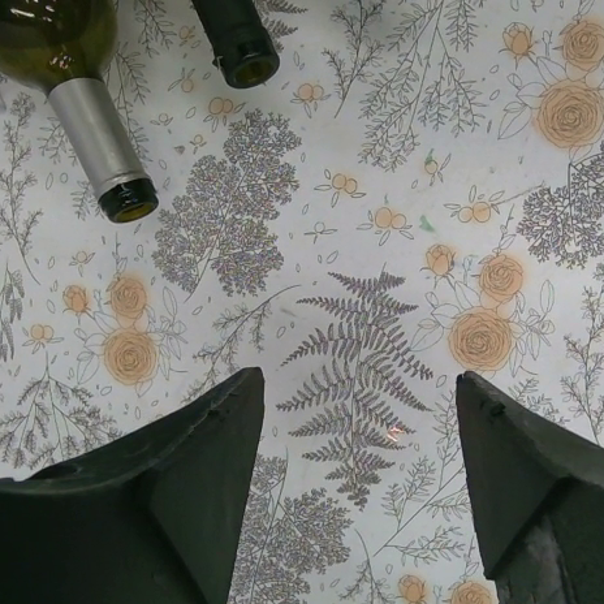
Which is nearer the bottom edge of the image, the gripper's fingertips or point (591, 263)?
the gripper's fingertips
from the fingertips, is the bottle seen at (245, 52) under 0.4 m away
yes
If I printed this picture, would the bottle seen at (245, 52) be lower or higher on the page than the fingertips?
higher
